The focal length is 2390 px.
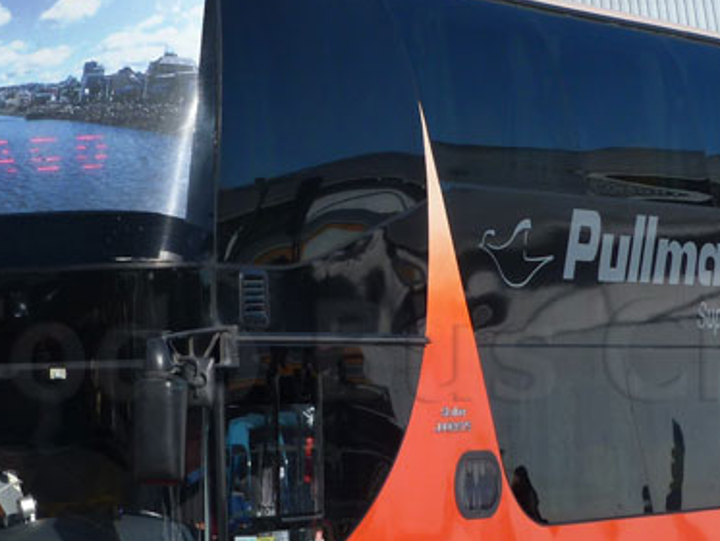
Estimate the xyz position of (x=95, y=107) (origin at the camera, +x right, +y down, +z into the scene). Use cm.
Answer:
(-114, -70, 1029)

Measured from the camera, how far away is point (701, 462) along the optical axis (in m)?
14.0

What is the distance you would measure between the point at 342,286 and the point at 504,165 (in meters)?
1.72

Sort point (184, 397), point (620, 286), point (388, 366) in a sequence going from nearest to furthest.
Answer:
point (184, 397), point (388, 366), point (620, 286)

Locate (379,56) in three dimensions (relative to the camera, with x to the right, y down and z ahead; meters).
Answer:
(0.09, -1.02, 11.50)

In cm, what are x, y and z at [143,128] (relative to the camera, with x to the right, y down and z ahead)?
(-92, -60, 1020)

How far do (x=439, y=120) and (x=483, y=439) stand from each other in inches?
63.2

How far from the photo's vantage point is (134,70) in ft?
33.9

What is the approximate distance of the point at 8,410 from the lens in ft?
33.0

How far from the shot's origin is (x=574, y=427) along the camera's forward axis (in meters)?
12.8

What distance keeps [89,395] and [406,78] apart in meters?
2.62

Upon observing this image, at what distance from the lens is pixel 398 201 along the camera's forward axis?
11445 millimetres

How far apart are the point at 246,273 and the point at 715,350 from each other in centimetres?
471

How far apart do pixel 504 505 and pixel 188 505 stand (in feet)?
8.54

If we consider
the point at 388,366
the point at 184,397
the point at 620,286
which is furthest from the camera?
the point at 620,286

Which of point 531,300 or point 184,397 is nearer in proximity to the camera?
point 184,397

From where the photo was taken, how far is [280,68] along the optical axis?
1076 centimetres

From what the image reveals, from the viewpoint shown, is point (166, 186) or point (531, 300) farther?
point (531, 300)

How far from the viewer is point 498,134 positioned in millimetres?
12319

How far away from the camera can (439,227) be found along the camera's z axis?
1174 cm

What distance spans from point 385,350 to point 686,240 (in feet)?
10.9

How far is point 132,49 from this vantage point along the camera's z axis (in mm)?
10371

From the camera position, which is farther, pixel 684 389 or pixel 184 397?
pixel 684 389
